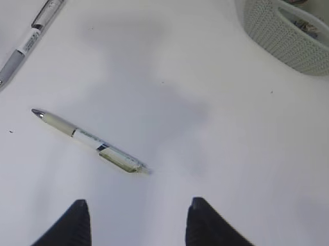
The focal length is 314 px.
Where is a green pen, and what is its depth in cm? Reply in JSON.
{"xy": [89, 140], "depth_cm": 35.0}
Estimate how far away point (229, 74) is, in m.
0.373
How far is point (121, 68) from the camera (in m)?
0.371
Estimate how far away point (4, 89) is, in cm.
36.3
